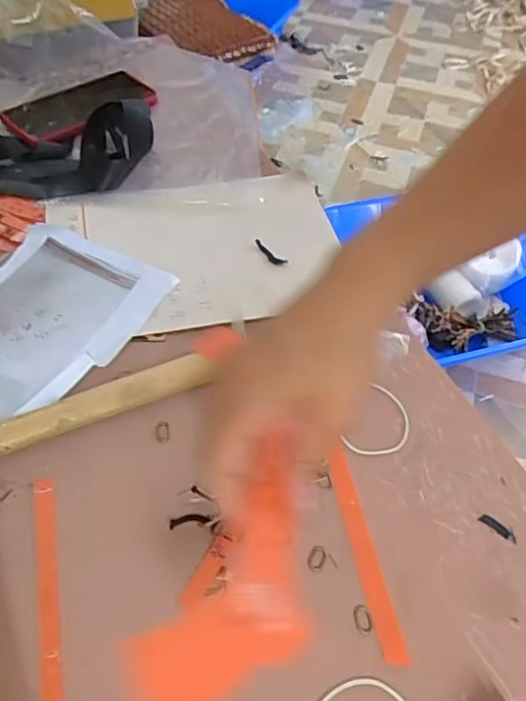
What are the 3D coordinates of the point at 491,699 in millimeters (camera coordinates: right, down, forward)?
(127, 195, 299)

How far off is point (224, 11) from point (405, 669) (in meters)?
1.279

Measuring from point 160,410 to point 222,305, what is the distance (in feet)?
0.379

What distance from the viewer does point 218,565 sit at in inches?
13.14

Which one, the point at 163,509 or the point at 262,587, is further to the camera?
the point at 163,509

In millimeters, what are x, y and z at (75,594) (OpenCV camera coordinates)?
(-112, 146, 318)

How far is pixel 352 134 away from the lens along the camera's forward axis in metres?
1.887

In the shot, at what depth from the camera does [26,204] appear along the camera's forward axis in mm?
529

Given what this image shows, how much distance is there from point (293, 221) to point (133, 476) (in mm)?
291

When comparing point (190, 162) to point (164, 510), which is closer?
point (164, 510)

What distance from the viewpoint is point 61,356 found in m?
0.418

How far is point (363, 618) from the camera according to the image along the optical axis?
0.322 metres

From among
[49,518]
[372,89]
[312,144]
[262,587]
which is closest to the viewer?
[262,587]

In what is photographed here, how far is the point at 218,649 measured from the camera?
8.70 inches

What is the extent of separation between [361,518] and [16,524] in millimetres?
223

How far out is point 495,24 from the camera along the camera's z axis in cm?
236.8

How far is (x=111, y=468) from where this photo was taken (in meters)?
0.371

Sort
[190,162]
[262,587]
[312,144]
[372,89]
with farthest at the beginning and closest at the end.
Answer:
[372,89] > [312,144] > [190,162] > [262,587]

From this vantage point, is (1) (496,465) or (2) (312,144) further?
(2) (312,144)

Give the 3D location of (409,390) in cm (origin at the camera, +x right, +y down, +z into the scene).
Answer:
(11.3, 3.2, 42.6)

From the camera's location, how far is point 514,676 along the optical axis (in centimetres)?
30.8

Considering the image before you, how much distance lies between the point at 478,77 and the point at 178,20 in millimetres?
1394

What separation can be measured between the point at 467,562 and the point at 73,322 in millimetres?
336
